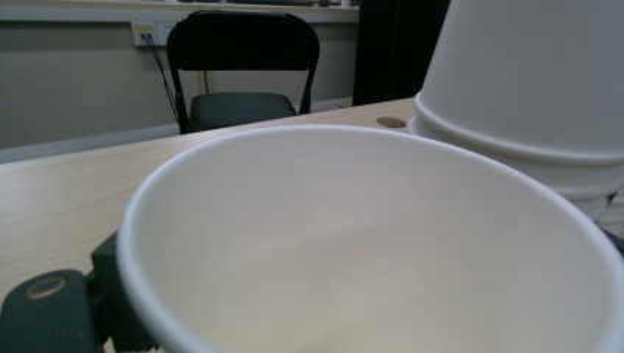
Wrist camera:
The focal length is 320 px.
depth to the spot at pixel 303,66 - 1026 mm.
depth to the spot at pixel 55,305 - 56 mm.
depth to the spot at pixel 40,150 - 1195 mm.
depth to the spot at pixel 442,283 - 96 mm.
